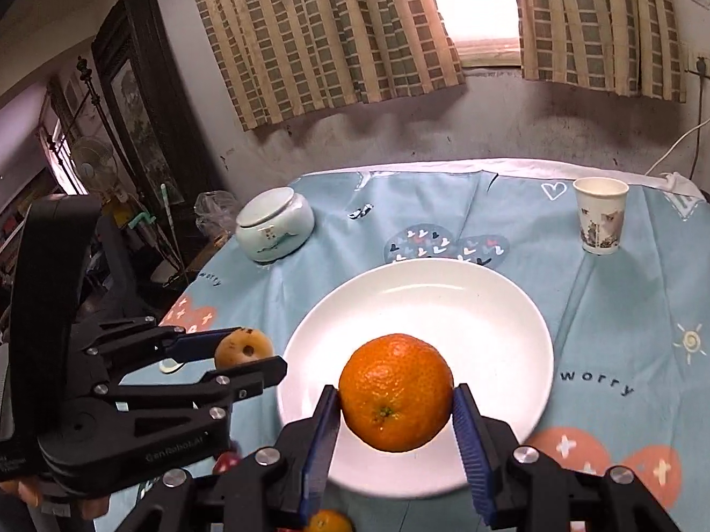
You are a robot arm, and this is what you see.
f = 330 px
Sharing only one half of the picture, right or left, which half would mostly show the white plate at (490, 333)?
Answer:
right
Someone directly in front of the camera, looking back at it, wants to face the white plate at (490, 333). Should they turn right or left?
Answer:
left
